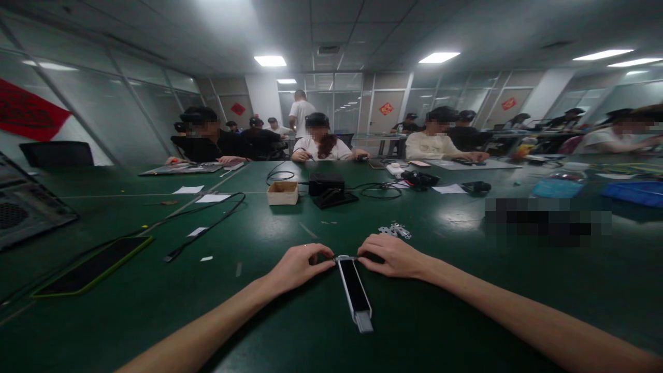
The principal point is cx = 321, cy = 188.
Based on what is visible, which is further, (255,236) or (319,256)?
(255,236)

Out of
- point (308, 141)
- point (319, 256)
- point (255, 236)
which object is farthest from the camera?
point (308, 141)

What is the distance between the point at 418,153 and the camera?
129.0 centimetres

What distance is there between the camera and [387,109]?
510.8cm

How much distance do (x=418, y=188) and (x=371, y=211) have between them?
31.9 cm

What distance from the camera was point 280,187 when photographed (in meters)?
0.679

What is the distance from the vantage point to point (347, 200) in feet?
1.962

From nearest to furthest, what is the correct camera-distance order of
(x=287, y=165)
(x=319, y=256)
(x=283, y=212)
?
1. (x=319, y=256)
2. (x=283, y=212)
3. (x=287, y=165)

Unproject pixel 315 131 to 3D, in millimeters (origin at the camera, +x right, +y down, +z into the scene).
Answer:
(-47, -587, 1269)

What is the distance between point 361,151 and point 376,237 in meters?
1.012

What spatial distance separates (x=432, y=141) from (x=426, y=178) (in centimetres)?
94.9

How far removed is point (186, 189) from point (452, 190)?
1.144 metres

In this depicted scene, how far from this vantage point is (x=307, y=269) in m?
0.282

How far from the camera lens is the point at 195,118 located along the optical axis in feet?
3.950

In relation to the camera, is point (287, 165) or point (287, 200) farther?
point (287, 165)

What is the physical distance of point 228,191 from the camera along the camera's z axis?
2.343ft

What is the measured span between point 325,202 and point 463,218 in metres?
0.424

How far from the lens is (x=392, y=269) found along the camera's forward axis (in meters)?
0.288

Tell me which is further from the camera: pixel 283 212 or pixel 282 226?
pixel 283 212

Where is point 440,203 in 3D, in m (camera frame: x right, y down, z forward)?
(0.429, 0.069, 0.592)

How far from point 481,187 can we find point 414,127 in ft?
12.615

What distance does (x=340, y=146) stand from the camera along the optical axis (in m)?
1.359

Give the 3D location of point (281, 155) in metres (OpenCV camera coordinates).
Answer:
(-0.726, -0.827, 3.012)
